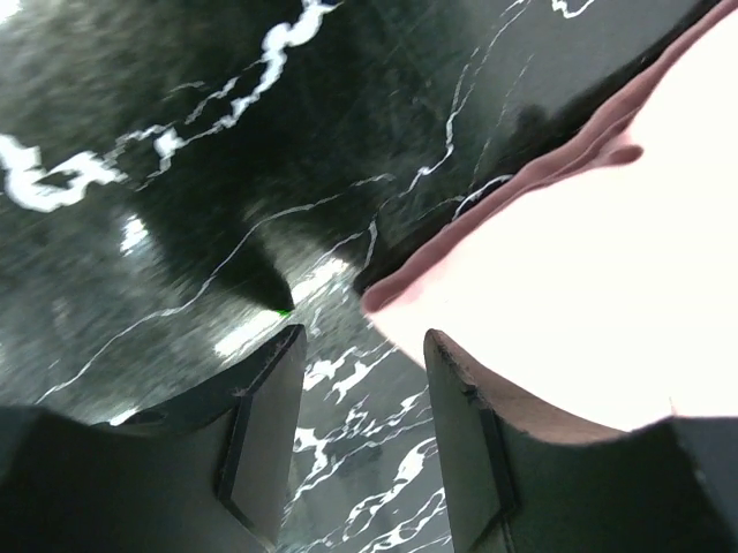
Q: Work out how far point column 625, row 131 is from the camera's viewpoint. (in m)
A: 0.142 metres
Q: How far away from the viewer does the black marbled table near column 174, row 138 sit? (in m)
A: 0.112 metres
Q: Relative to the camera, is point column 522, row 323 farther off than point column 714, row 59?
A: yes
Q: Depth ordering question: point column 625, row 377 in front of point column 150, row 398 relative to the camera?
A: no
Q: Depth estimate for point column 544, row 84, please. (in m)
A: 0.140 metres
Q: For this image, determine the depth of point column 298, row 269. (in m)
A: 0.146 metres
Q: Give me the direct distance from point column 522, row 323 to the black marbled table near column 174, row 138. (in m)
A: 0.154 metres
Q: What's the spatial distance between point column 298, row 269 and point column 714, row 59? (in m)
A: 0.156 metres
